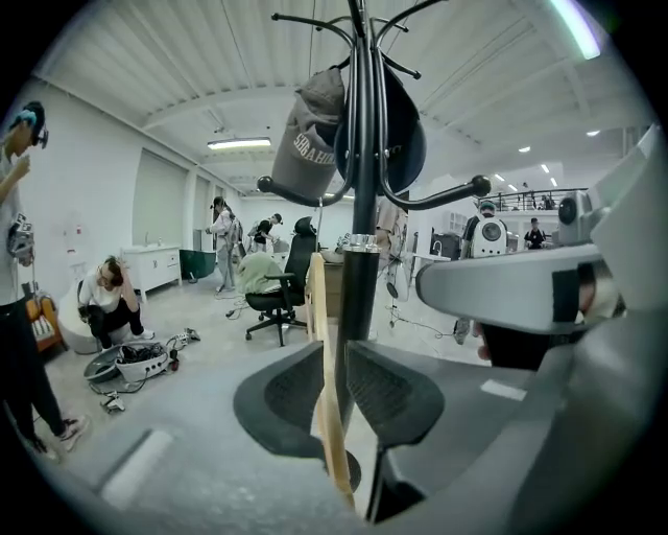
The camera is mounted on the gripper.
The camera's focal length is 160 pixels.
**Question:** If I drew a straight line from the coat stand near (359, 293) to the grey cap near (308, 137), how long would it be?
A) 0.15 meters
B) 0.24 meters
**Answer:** B

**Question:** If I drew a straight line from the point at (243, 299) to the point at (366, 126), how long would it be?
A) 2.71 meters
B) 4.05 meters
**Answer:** A

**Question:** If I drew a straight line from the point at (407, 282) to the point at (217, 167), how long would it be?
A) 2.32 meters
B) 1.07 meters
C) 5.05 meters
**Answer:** C

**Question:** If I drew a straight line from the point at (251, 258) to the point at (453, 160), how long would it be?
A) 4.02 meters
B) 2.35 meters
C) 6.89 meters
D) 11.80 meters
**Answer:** A

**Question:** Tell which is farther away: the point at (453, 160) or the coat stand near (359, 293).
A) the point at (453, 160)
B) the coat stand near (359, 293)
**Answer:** A

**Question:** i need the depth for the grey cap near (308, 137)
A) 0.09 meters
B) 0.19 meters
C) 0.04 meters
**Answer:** B

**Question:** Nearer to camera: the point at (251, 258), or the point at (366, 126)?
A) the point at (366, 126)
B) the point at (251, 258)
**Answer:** A

